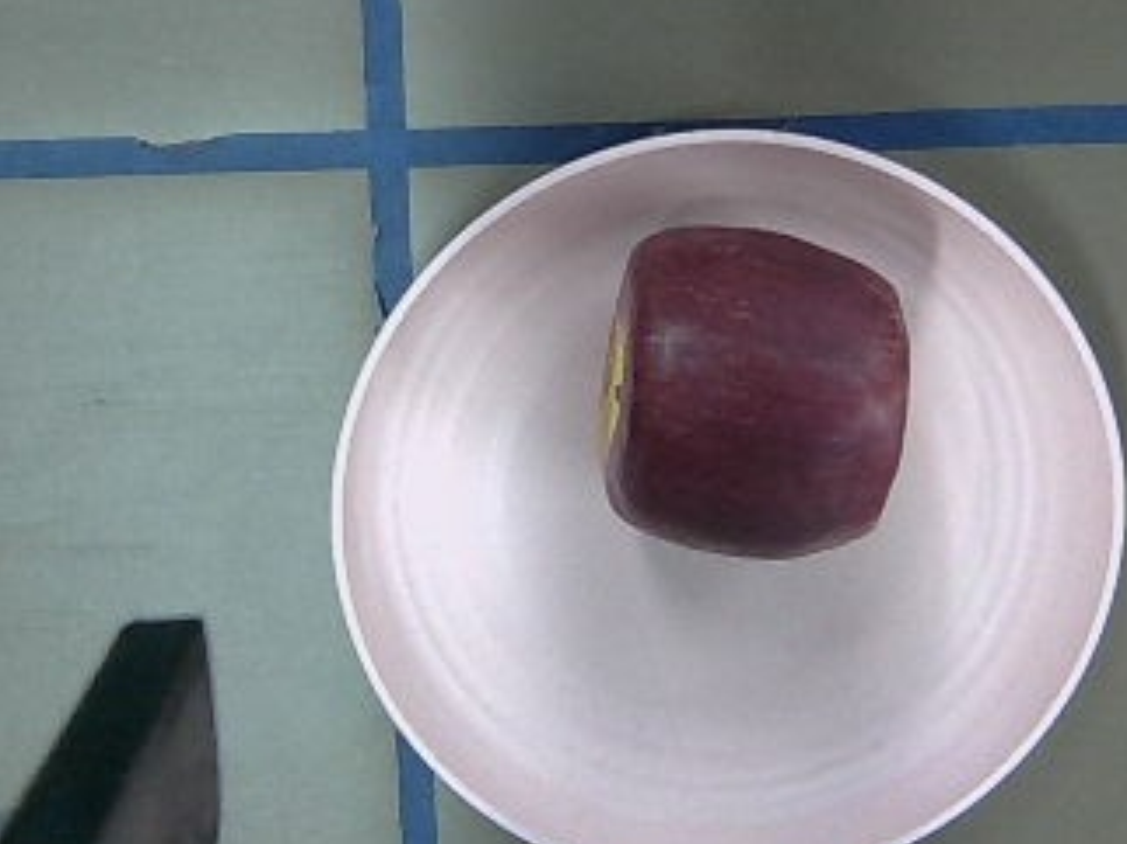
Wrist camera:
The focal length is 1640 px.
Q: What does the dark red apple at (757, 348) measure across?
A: Just about 2.6 in.
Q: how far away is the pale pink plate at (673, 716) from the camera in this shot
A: Roughly 17.3 in.
